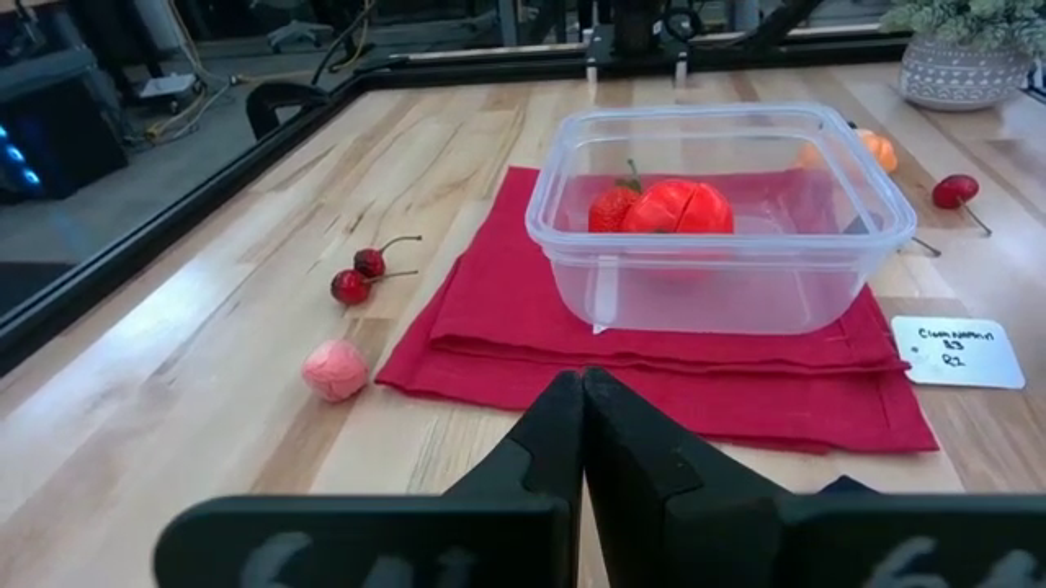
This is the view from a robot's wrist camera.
### Claim one: the tupperware is bigger than the white label card at [956, 350]. Claim two: the white label card at [956, 350] is bigger than the tupperware. Which claim is false, claim one or claim two?
[a] claim two [b] claim one
a

### A person facing toward the camera: which side of the tupperware is the white label card at [956, 350] on for them, right or left?
[a] right [b] left
b

### If something is placed just right of the white label card at [956, 350] in the picture, is it on the side of the white label card at [956, 350] that faces the tupperware?
[a] yes [b] no
b

### Two boxes are each made to snugly fit one item, the tupperware or the white label card at [956, 350]. Which box is made for the white label card at [956, 350], the bigger box or the smaller box?
[a] the bigger box [b] the smaller box
b

